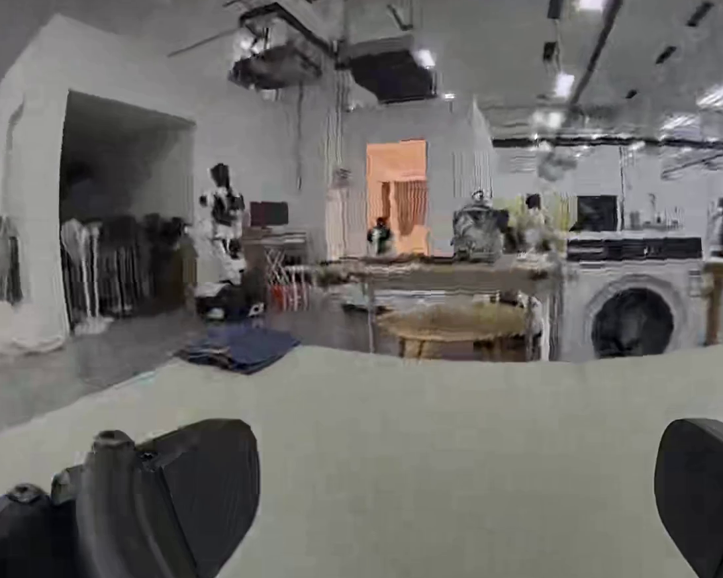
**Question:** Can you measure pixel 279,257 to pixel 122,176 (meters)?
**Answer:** 3.131 m

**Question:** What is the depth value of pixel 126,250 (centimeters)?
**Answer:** 427.4 cm

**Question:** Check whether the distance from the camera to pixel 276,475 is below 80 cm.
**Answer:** Yep

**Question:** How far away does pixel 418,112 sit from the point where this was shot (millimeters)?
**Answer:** 6142 mm

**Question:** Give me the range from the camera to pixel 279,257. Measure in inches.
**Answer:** 193.4 in

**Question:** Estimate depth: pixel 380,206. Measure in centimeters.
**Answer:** 675.7 cm

